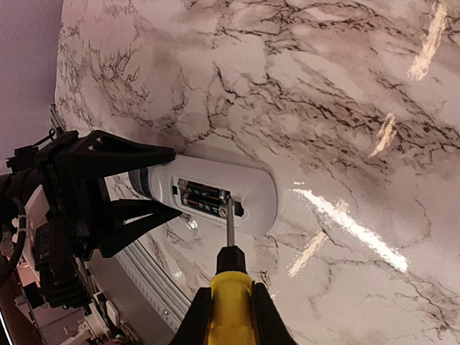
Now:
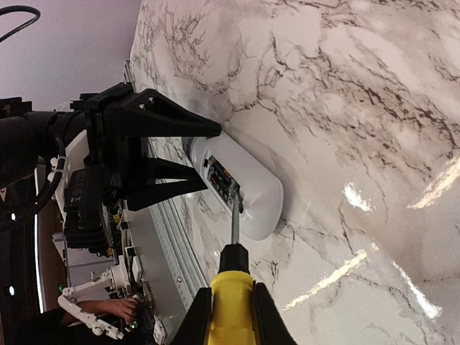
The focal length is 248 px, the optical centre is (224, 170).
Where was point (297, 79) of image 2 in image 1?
[249, 105]
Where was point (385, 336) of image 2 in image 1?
[383, 299]
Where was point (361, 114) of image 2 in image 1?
[317, 129]
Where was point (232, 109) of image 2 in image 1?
[185, 141]
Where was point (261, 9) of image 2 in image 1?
[200, 41]
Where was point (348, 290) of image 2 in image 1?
[340, 274]
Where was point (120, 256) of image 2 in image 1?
[90, 305]
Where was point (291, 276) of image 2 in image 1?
[283, 278]
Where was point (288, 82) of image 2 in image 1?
[240, 109]
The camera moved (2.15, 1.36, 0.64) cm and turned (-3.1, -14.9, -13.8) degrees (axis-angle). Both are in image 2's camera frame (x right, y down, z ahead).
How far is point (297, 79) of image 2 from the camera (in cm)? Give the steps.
Same point in image 1: (249, 105)
Lens distortion: too large to triangulate
Depth by eye ≈ 13.2 cm
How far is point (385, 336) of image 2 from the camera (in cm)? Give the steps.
Same point in image 1: (383, 299)
Lens distortion: too large to triangulate
Depth by eye ≈ 8.8 cm
